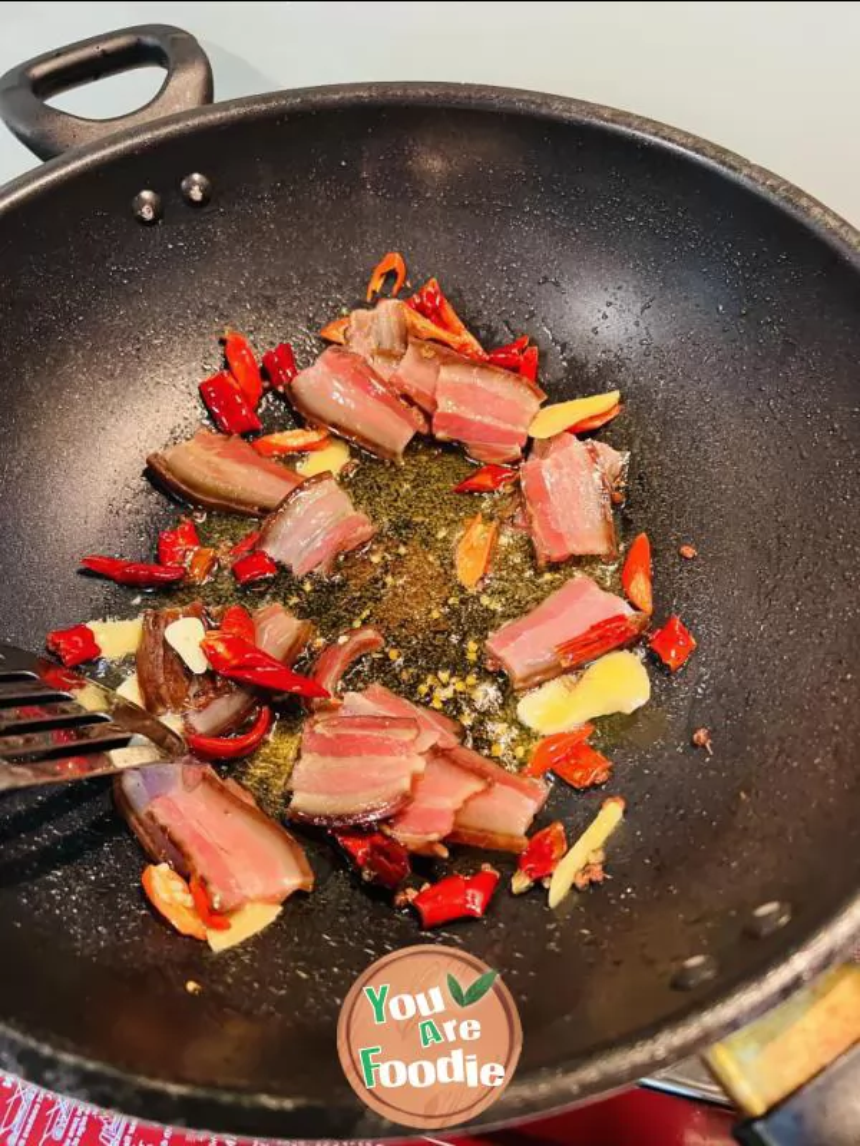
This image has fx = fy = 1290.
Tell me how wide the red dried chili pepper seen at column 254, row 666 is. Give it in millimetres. 13 mm.
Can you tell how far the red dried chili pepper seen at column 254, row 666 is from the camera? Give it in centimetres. 43.6 cm.
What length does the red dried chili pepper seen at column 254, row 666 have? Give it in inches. 1.8 in.
